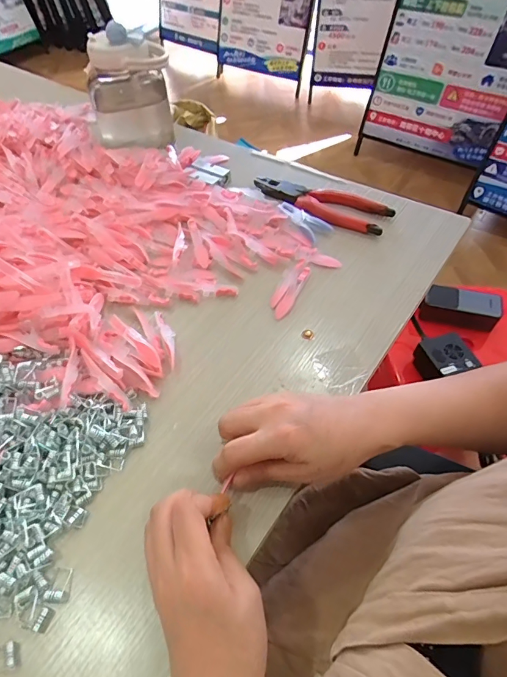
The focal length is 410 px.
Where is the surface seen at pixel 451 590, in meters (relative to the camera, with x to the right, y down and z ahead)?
(0.098, 0.125, 0.204)

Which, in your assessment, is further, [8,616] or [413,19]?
[413,19]

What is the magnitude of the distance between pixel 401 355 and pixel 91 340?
559 millimetres

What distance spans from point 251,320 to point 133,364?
0.132m

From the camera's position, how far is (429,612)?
202mm

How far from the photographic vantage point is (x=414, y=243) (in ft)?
1.645

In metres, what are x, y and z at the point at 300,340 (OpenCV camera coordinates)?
(0.047, 0.002, 0.416)

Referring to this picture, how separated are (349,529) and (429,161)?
1.887m

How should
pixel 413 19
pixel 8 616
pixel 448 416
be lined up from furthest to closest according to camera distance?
1. pixel 413 19
2. pixel 448 416
3. pixel 8 616

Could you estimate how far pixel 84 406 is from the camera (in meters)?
0.365

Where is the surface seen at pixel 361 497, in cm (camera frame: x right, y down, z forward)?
(11.4, 16.9, 43.6)

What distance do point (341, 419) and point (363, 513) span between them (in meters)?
0.148

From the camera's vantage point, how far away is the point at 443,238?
19.93 inches

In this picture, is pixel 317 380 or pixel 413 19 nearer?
pixel 317 380

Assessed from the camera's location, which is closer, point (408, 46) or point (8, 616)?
point (8, 616)

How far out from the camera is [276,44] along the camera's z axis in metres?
2.306

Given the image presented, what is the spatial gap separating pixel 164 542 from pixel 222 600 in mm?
49

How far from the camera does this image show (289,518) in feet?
1.435

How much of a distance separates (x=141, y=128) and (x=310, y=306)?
0.410 m

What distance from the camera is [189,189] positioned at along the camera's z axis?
54.1 cm

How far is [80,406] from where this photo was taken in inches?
14.41

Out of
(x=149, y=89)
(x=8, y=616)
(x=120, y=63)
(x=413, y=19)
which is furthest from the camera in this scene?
(x=413, y=19)

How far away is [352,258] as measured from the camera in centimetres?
48.0
